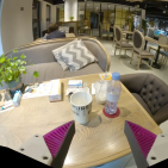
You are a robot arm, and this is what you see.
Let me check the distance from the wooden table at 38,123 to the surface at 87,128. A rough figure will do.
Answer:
About 25cm.
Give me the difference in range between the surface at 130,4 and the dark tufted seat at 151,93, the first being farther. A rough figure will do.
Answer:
About 344cm.
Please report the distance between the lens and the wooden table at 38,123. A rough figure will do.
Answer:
About 46cm.
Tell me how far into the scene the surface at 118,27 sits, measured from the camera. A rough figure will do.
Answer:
About 253cm.
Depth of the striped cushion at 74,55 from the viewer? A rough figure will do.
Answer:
About 135cm.
